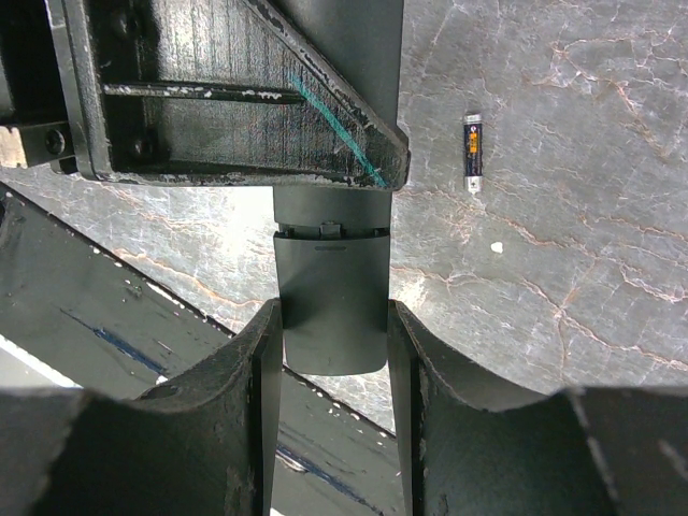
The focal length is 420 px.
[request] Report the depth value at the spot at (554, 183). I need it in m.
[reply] ~0.237 m
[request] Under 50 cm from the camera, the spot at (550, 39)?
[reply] Yep
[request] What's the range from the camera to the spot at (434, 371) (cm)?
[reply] ~8.6 cm
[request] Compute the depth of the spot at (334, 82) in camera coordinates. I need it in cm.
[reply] ~10.8 cm
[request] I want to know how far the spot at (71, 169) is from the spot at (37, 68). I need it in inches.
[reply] ~1.0 in
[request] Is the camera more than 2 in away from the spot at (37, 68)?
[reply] Yep
